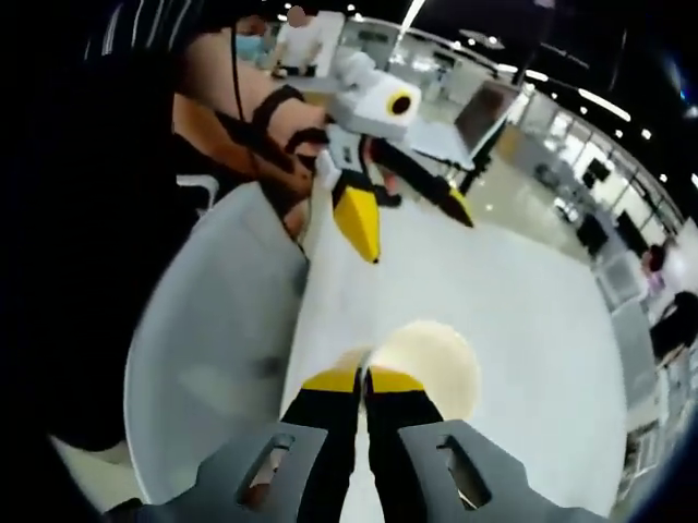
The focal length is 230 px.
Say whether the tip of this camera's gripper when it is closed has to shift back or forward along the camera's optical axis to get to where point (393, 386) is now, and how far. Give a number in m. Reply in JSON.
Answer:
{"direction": "back", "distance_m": 0.036}

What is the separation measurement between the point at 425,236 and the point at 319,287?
264 mm

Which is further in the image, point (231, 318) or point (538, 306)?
point (538, 306)

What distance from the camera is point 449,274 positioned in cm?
44.1

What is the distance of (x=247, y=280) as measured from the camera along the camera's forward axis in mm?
268

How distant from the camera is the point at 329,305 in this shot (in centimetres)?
34.7

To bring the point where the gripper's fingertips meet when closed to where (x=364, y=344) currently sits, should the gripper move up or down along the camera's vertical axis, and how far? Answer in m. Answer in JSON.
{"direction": "down", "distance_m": 0.058}

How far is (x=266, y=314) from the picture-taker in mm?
302

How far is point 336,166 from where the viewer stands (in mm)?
153

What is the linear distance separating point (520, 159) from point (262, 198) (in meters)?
5.35

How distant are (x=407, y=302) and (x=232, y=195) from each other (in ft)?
1.01

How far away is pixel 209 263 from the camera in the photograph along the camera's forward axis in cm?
21.0

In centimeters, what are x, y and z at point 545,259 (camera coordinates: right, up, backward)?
(61.2, 2.0, -58.5)

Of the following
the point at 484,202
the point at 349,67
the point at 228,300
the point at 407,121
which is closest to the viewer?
the point at 349,67

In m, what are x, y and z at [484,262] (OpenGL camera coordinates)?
(0.292, 0.009, -0.490)

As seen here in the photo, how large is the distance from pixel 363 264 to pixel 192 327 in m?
0.29

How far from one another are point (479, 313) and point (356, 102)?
0.40 meters

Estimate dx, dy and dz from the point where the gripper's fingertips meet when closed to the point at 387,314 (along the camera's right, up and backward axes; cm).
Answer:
(3.2, -2.1, -23.1)

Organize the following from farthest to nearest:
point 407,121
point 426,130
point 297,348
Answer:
point 426,130 → point 297,348 → point 407,121

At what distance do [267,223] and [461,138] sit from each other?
0.53 metres

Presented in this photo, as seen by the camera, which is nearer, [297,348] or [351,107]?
[351,107]

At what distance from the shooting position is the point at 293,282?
36.2 centimetres

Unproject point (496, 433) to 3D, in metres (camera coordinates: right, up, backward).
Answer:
(0.225, -0.276, -0.257)

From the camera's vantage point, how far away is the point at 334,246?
1.373 feet

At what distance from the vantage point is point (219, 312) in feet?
0.74

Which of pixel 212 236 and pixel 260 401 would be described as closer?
pixel 212 236

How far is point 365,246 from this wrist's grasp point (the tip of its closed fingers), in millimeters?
68
